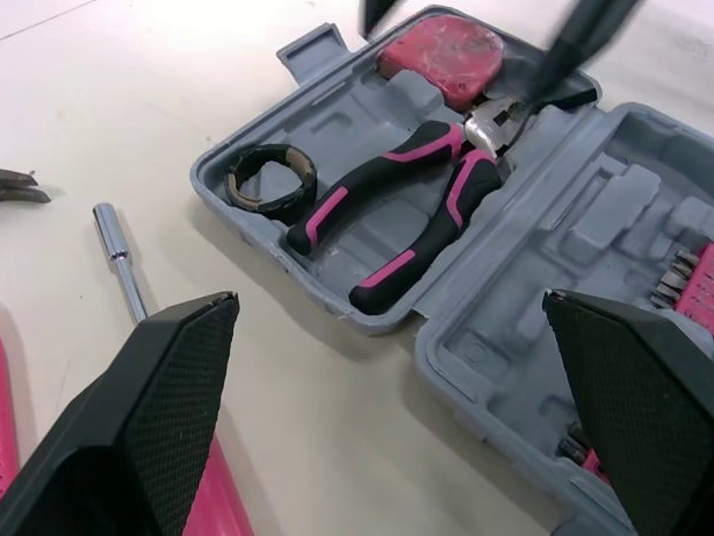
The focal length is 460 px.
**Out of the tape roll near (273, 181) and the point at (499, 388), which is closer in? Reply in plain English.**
Of the two, the tape roll near (273, 181) and the point at (499, 388), the one nearest the camera is the point at (499, 388).

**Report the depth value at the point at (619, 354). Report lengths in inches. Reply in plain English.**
The camera sees the point at (619, 354) at a depth of 2.9 inches.

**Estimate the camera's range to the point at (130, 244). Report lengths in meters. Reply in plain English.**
Looking through the camera, the point at (130, 244) is about 0.225 meters away.

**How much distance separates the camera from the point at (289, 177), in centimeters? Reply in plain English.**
The distance from the camera to the point at (289, 177) is 22.4 centimeters.

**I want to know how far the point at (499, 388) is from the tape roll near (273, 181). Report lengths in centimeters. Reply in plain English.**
The straight-line distance between the point at (499, 388) and the tape roll near (273, 181) is 13.9 centimeters.

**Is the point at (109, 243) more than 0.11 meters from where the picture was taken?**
Yes

